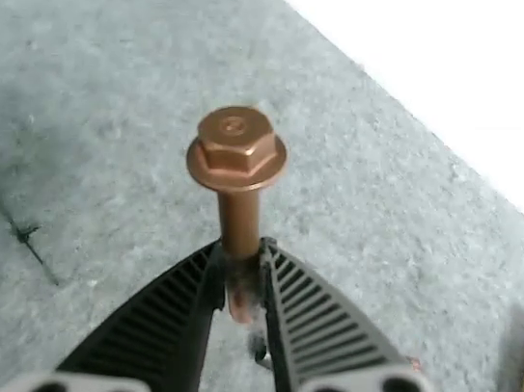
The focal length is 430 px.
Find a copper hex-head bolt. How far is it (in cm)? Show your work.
Position in the image: (237, 153)
Edges: (187, 166), (260, 188)
Size in pixels = √((260 − 187)² + (188 − 166)²) = 76 px
Physical size ≈ 1.8 cm
Depth = focal length × physical size ÷ size in pixels = 430 × 1.8 ÷ 76 = 10.2 cm
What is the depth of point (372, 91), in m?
0.478
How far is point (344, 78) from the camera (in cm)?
46.4
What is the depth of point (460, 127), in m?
0.481
